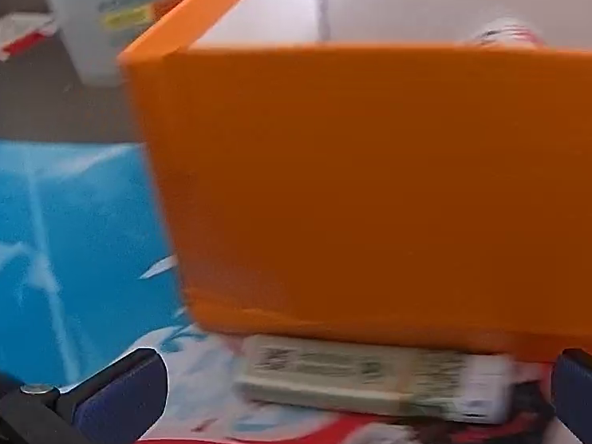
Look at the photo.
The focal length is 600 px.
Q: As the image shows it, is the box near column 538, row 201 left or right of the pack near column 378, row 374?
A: right
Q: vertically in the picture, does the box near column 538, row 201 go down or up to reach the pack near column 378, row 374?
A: down
